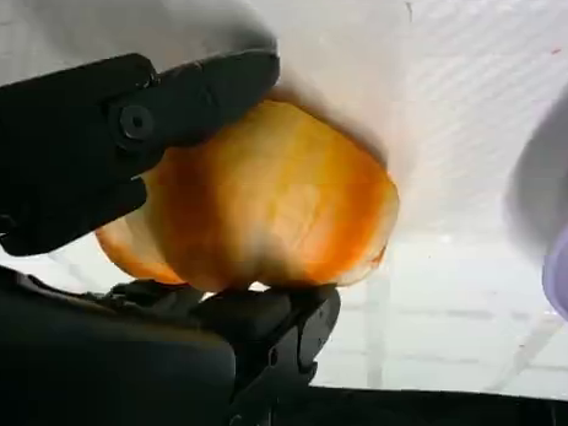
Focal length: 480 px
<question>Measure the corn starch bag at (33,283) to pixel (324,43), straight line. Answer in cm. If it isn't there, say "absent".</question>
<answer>absent</answer>
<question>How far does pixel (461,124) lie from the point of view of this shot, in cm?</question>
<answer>14</answer>
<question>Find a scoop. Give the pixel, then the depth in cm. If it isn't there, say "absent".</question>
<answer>absent</answer>
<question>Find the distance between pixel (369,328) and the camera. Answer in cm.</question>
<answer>30</answer>
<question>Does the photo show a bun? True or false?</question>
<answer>true</answer>
